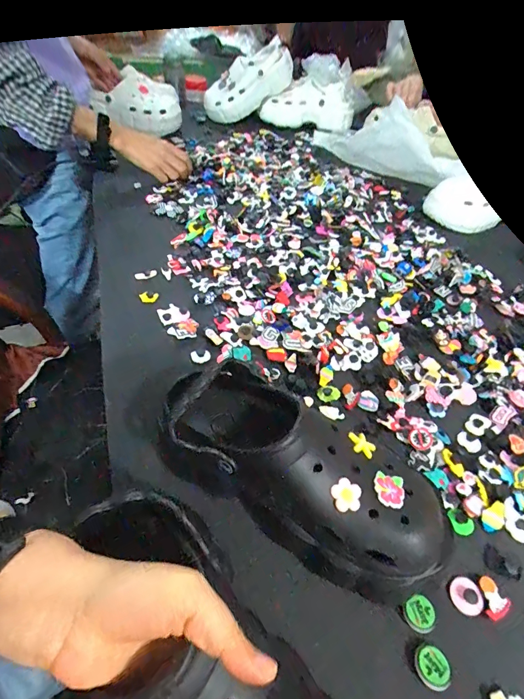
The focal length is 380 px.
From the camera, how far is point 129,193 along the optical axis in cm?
75.8

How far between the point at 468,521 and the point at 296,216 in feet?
1.89

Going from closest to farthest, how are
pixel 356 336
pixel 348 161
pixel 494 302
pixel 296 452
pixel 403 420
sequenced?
pixel 296 452
pixel 403 420
pixel 356 336
pixel 494 302
pixel 348 161

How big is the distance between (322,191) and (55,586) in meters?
0.81

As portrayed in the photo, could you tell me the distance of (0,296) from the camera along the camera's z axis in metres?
0.90

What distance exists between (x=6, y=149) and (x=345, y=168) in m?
0.75

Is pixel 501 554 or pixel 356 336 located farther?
pixel 356 336

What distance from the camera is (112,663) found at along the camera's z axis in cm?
20.0

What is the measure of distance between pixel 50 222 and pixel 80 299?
0.750 feet

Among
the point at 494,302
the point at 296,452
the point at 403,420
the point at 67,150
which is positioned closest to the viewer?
the point at 296,452

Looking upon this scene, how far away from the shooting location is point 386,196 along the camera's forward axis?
2.772 ft

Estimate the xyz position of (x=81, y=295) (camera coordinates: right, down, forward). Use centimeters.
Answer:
(-49.3, -14.8, 103.4)

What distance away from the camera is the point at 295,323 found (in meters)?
0.53

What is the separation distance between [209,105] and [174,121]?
140 mm

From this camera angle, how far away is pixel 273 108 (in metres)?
1.09

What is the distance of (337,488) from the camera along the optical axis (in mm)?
290

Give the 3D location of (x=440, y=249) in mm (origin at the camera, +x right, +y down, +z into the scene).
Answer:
(315, -175, 666)

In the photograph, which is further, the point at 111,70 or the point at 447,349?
the point at 111,70

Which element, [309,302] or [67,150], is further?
[67,150]

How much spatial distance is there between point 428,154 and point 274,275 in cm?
45.7

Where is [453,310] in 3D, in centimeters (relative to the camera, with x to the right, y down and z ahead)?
(28.8, -5.8, 56.8)

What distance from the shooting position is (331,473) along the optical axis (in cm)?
29.4

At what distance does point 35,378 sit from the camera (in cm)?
87.6
